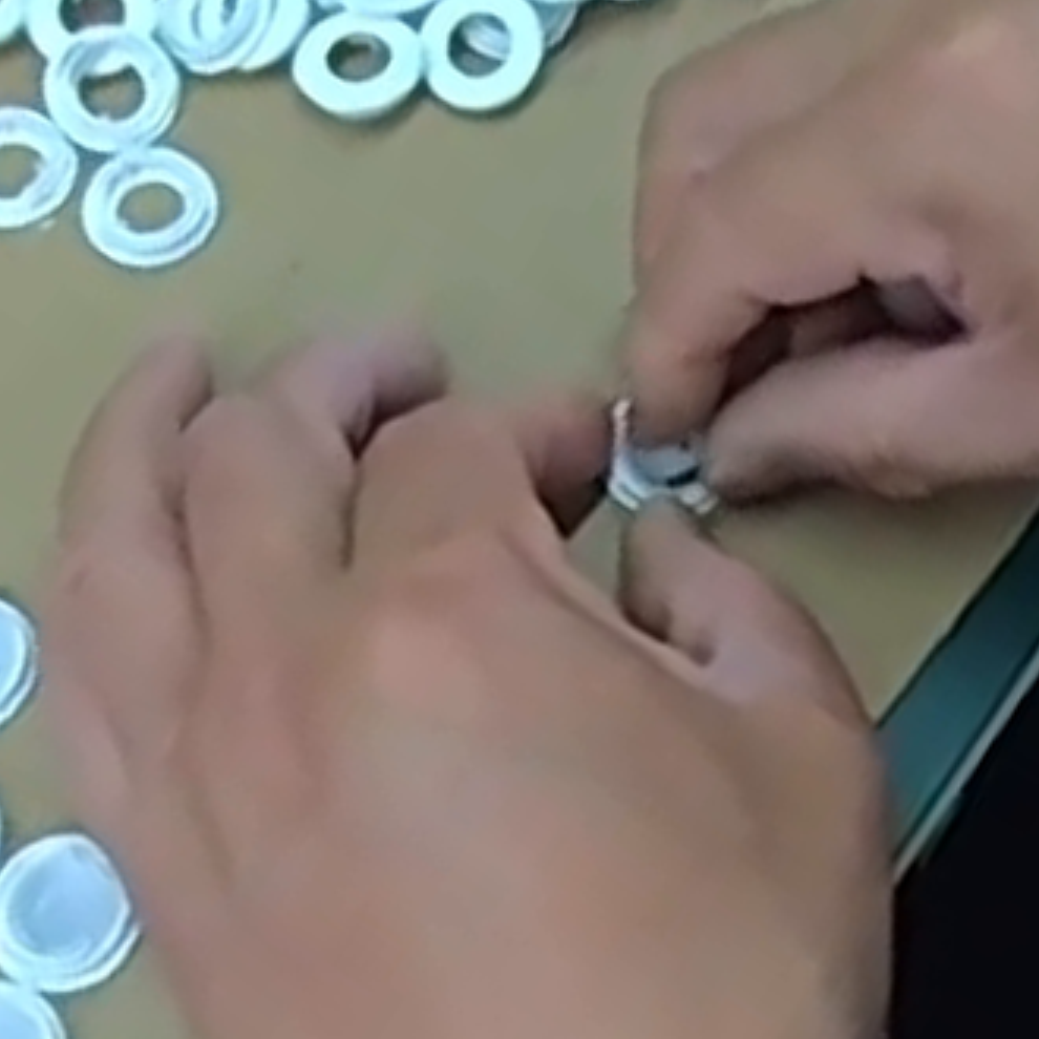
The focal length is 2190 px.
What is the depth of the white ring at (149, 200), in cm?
38.4
